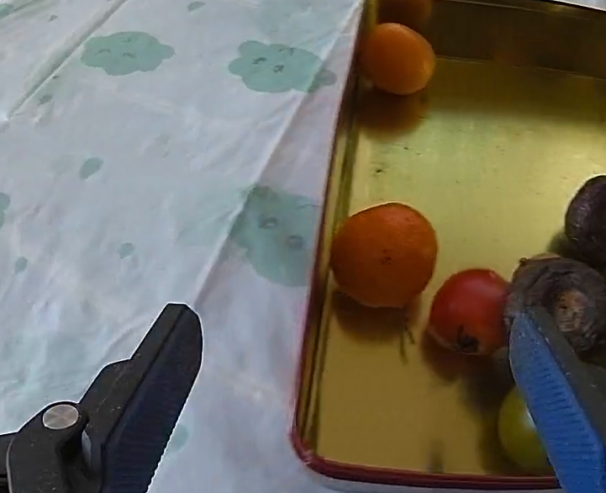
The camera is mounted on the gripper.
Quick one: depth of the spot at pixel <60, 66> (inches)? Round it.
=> 12 inches from the camera.
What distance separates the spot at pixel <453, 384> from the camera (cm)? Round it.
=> It's roughly 18 centimetres from the lens.
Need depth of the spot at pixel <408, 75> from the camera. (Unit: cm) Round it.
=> Looks like 24 centimetres.
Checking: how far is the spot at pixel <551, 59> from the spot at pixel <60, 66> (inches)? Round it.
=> My estimate is 12 inches.
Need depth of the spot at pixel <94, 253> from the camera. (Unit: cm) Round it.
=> I'd estimate 22 centimetres.
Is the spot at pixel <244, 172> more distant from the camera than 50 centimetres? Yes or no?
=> No
